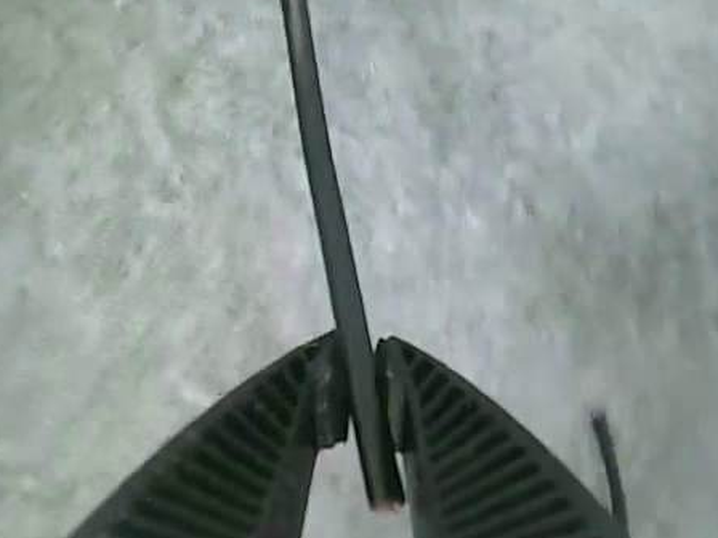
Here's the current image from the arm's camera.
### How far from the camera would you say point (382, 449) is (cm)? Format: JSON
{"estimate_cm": 12.7}

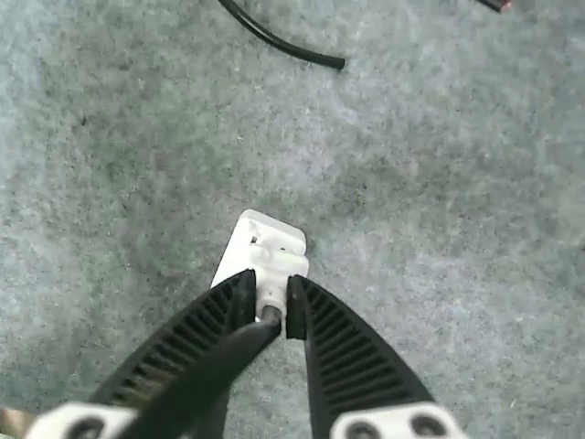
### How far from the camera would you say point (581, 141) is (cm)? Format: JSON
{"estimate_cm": 16.6}

